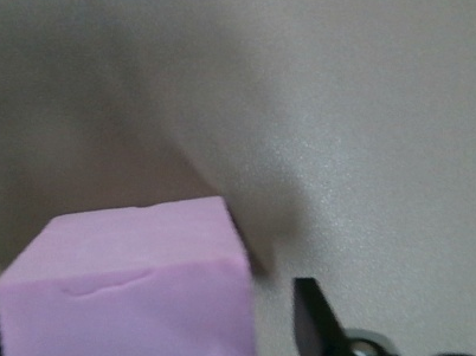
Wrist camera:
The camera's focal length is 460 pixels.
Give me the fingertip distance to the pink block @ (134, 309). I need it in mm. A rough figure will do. 65 millimeters
